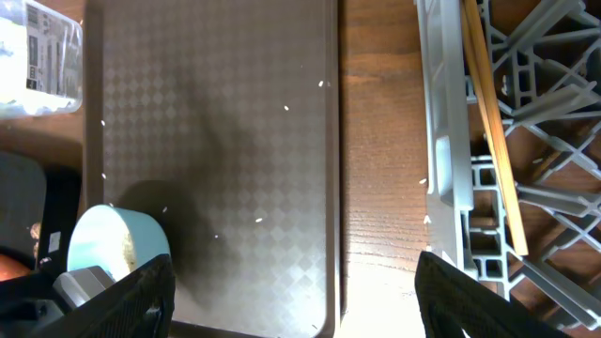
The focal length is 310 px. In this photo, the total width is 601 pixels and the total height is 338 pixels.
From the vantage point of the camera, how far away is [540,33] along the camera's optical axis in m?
0.186

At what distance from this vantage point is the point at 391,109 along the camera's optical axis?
0.855 ft

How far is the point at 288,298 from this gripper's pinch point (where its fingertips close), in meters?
0.211

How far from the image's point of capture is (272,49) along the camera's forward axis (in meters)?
0.291

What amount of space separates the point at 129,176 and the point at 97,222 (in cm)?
6.5

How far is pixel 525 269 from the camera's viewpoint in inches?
8.38

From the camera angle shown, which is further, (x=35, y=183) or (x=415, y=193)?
(x=35, y=183)

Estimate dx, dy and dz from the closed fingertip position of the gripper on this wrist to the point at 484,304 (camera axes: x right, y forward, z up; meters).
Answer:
(0.042, -0.027, 0.004)

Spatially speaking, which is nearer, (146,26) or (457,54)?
(457,54)

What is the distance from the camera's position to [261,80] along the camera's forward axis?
11.62 inches

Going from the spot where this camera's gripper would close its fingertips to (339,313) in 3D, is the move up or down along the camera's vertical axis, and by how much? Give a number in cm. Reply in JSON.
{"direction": "down", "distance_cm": 9.4}

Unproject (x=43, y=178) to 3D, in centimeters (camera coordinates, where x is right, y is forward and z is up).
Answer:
(-28.8, 34.3, -1.3)

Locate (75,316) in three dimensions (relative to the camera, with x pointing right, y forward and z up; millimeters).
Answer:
(-45, 61, -30)

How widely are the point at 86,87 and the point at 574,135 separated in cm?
48.0

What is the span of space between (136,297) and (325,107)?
225 mm

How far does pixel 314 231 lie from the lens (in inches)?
10.95

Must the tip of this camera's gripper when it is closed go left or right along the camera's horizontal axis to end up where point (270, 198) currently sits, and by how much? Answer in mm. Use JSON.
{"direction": "left", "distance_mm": 25}

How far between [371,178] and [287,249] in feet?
0.333

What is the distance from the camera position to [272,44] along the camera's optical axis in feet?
0.955

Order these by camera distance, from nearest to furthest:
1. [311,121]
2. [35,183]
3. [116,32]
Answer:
[311,121] → [116,32] → [35,183]

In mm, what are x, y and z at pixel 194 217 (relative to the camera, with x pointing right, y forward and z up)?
(-108, 320, -52)

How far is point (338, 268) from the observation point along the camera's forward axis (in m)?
0.270

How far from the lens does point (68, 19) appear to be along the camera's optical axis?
0.354m

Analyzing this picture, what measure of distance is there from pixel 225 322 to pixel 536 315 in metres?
0.270

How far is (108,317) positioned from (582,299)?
221 mm

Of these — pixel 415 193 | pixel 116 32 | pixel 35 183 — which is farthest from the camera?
pixel 35 183

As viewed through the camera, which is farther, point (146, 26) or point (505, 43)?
point (146, 26)
